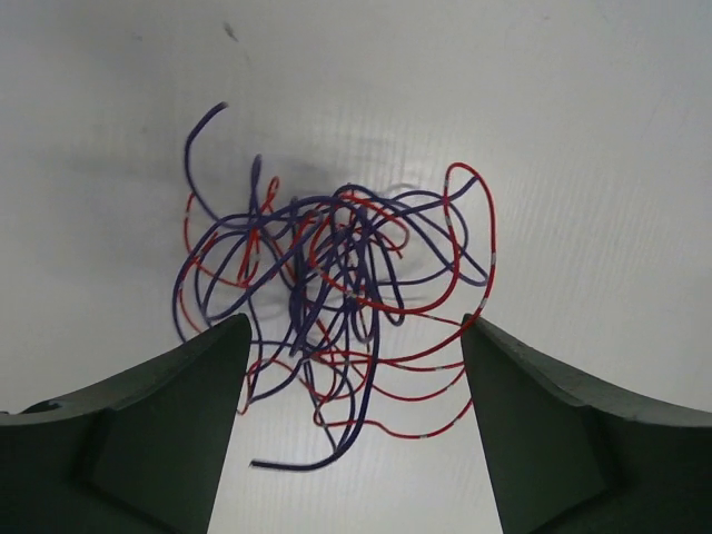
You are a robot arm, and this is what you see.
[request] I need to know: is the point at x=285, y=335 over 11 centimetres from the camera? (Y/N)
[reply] Y.
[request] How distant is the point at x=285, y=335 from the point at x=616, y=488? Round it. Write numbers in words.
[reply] Sixteen centimetres.
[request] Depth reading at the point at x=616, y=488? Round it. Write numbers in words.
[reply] Six centimetres.
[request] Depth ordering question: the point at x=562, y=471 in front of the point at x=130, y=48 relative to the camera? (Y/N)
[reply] Y.
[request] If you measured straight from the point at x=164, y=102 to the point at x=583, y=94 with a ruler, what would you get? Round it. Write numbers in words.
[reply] Nineteen centimetres.
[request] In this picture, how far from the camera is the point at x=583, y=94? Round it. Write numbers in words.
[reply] Twenty-one centimetres.
